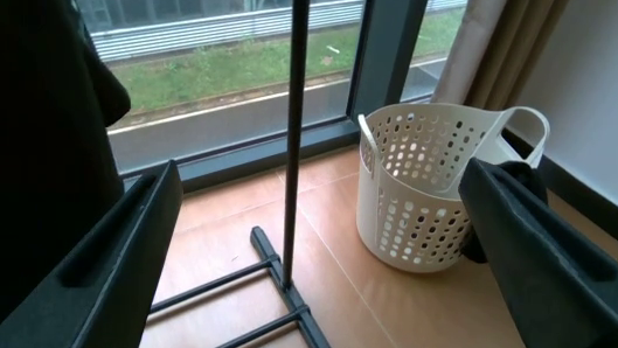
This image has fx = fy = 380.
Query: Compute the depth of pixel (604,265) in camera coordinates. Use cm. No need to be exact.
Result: Maybe 14 centimetres.
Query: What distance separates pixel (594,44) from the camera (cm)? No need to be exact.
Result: Roughly 111 centimetres from the viewpoint.
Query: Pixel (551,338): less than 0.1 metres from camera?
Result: No.
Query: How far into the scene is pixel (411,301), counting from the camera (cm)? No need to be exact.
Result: Somewhere near 92 centimetres.
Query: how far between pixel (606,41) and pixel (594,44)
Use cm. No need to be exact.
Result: Somewhere around 3 centimetres.
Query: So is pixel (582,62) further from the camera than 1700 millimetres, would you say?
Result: No.
